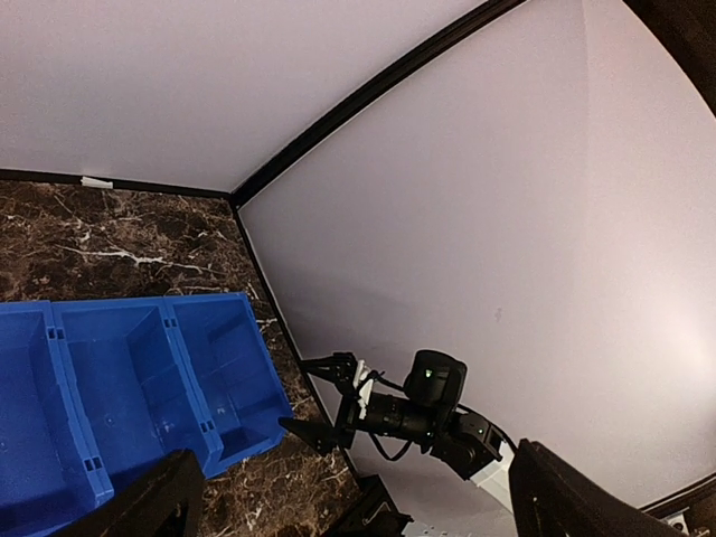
How far away from the viewer does the surface at (386, 407) sit? Tell me briefly.
Measured from the camera, the surface at (386, 407) is 47.3 centimetres away.
How far away from the viewer does the surface at (461, 384) sit? Tell me briefly.
Measured from the camera, the surface at (461, 384) is 45.7 centimetres away.
How far away from the viewer does the surface at (254, 59) sit? Tell me briefly.
Measured from the camera, the surface at (254, 59) is 53.2 centimetres away.
How far away from the viewer does the surface at (319, 128) sit? Tell me briefly.
Measured from the camera, the surface at (319, 128) is 78.7 centimetres away.
How far away from the viewer does the surface at (46, 115) sit? Tell me briefly.
Measured from the camera, the surface at (46, 115) is 39.6 centimetres away.
How far away from the viewer does the surface at (608, 227) sit? Tell me briefly.
Measured from the camera, the surface at (608, 227) is 54.2 centimetres away.
Give me the depth of the surface at (398, 55). Tell me briefly.
The surface at (398, 55) appears at a camera distance of 67.8 centimetres.
